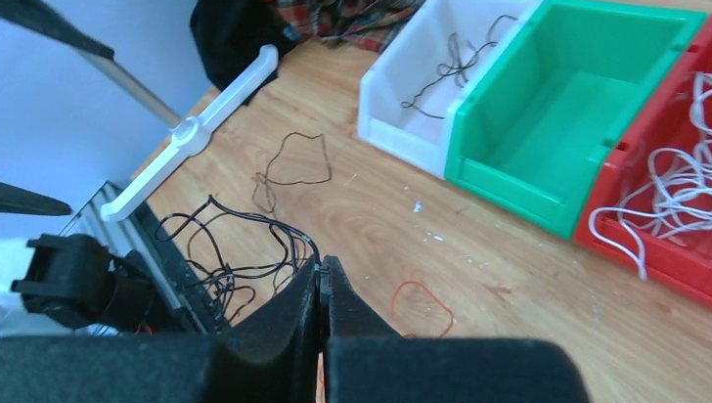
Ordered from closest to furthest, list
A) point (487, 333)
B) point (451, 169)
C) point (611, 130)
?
point (611, 130) < point (487, 333) < point (451, 169)

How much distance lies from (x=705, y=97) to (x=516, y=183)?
0.434 feet

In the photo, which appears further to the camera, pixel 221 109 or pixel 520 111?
pixel 221 109

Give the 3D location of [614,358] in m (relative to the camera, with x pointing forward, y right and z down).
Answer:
(0.299, 0.183, 0.111)

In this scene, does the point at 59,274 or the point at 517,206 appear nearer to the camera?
the point at 517,206

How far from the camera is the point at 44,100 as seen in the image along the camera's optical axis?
0.614 m

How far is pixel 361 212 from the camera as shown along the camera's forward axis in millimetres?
457

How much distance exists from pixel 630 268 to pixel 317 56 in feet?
1.597

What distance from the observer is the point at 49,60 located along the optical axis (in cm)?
59.6

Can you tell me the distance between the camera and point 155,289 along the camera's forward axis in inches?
20.68

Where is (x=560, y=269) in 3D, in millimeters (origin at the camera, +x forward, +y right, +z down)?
(342, 165, 55)

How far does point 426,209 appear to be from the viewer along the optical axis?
423mm

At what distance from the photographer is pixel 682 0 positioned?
411 millimetres

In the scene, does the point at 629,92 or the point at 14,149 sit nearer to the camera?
the point at 629,92

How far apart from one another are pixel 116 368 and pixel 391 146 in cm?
41.6

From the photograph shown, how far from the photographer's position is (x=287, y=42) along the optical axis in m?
0.658

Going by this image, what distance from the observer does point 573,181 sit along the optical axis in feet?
1.213

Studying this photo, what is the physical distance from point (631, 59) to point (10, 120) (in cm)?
78.1

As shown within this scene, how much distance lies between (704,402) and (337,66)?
1.703 feet

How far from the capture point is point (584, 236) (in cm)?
31.2

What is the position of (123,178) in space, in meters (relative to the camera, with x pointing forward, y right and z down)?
(0.747, -0.422, -0.042)

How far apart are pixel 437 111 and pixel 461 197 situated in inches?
4.41

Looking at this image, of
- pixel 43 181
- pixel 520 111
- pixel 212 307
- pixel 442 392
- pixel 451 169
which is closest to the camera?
pixel 442 392
